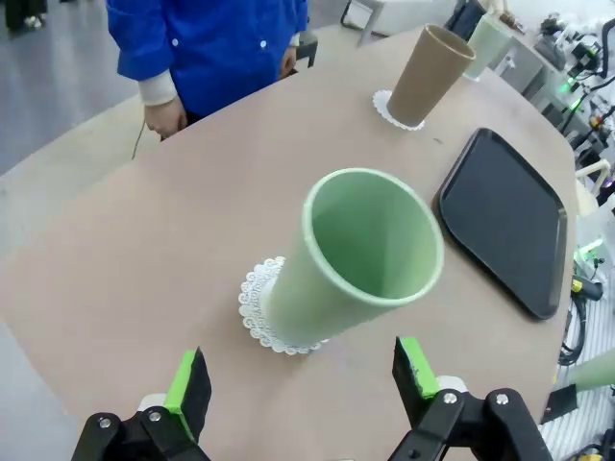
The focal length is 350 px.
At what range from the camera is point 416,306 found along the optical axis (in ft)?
1.16

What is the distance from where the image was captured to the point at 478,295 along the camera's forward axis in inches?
15.53

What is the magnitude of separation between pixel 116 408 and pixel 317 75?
530 millimetres

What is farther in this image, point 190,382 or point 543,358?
point 543,358

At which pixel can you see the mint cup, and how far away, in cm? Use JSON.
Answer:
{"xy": [365, 251], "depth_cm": 25.5}

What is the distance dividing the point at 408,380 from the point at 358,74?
0.58 m

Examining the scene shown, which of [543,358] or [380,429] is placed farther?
[543,358]

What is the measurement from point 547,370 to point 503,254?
0.18 metres

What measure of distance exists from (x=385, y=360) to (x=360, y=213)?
158 mm

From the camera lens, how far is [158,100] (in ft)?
1.90

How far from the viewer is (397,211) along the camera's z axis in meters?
0.22

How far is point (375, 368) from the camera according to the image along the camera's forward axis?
304 mm

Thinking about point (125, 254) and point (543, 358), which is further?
point (543, 358)

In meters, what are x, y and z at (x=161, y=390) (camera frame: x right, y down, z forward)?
(-0.107, 0.117, 0.234)

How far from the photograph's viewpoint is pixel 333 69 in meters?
0.56

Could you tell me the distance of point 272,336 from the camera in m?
0.29

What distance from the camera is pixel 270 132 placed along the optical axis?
418 millimetres

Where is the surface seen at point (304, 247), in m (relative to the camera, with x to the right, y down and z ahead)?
(0.001, 0.005, 0.178)
